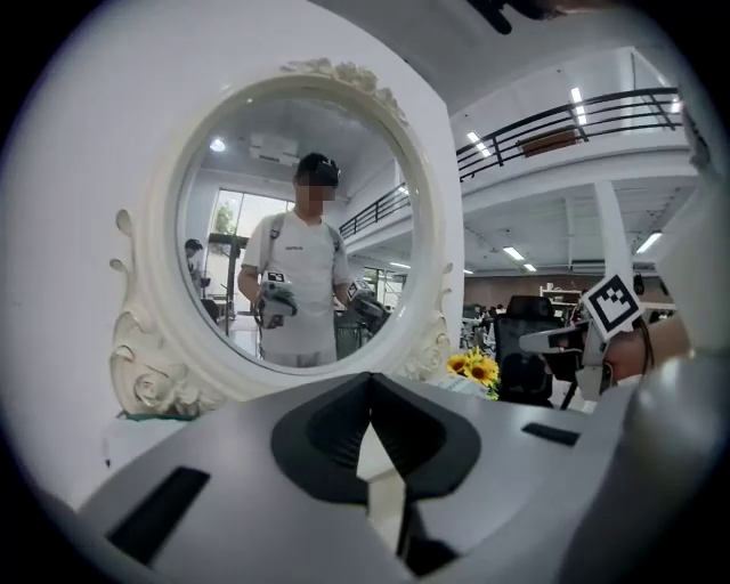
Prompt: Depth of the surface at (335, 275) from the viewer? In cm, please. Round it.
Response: 29

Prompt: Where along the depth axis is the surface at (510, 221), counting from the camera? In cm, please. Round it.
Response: 254

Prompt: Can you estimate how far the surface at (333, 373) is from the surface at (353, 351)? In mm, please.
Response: 54

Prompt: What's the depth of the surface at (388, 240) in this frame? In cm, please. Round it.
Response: 35

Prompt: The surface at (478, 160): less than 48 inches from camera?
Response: no

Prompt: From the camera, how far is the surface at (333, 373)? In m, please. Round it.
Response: 0.27

